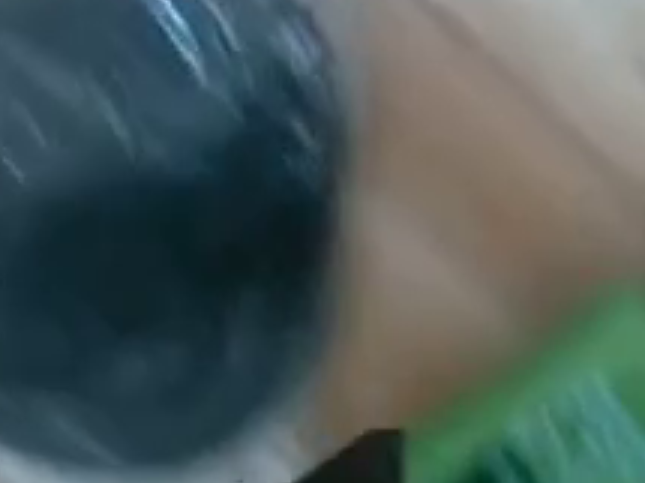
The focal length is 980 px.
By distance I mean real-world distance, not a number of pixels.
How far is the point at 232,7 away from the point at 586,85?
0.063m

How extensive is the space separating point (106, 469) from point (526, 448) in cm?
8.6

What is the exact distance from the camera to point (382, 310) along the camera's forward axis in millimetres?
181

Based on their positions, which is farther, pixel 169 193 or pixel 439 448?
pixel 169 193

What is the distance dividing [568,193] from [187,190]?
0.068 m

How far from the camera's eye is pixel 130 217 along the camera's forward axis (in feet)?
0.601

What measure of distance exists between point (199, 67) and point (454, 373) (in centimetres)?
7.1

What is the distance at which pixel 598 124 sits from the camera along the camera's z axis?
17.0 centimetres

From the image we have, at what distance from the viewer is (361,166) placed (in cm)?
17.7

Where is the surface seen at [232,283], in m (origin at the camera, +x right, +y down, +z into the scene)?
(-0.016, 0.008, 0.183)

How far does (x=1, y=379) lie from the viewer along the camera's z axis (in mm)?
191

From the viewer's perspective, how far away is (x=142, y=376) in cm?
18.8

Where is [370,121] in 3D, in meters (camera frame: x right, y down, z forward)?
(0.009, -0.021, 0.176)

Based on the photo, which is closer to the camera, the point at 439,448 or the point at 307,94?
the point at 439,448

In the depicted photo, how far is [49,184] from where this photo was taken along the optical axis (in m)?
0.185

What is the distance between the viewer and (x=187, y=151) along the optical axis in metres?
0.180

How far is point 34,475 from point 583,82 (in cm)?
12.8

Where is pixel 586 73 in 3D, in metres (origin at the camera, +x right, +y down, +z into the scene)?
(0.047, -0.030, 0.169)

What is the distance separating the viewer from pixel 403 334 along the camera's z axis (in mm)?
181

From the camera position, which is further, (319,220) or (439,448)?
(319,220)

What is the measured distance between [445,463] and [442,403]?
0.029 metres
